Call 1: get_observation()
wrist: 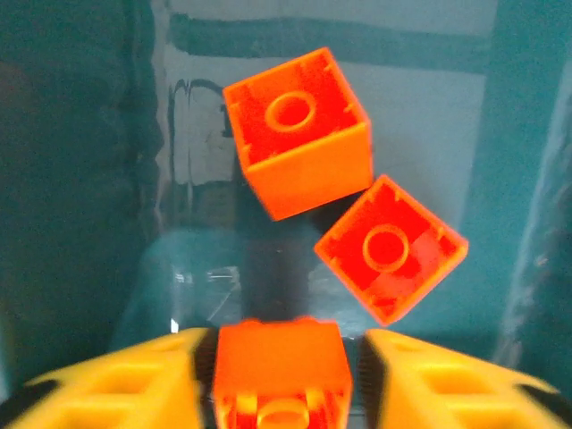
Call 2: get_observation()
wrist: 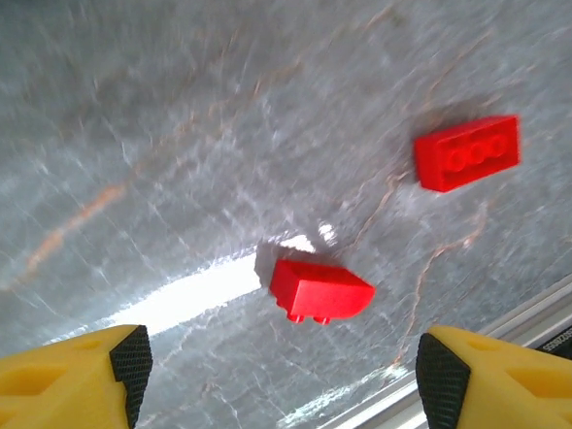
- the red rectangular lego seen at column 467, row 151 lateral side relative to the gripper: right
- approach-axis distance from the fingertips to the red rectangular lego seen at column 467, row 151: 5.7 inches
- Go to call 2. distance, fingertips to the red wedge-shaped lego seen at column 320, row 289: 4.0 inches
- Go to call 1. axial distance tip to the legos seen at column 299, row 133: 0.9 inches
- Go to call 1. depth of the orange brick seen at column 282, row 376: 2.9 inches
